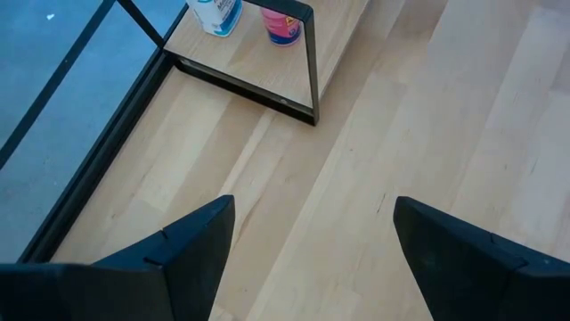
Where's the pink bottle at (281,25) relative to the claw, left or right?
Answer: left
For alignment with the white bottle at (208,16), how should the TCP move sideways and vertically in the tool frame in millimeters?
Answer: left by 94, then up by 97
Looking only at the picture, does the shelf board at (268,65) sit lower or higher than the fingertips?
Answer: higher
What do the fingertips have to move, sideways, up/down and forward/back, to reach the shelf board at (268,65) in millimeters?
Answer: left by 32, then up by 48, then forward by 238
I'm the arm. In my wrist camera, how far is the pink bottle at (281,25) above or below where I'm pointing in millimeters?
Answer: up by 86
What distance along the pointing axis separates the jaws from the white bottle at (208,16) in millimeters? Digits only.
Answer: 240
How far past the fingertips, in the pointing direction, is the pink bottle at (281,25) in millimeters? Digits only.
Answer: 214
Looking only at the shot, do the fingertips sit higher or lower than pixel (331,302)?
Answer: higher
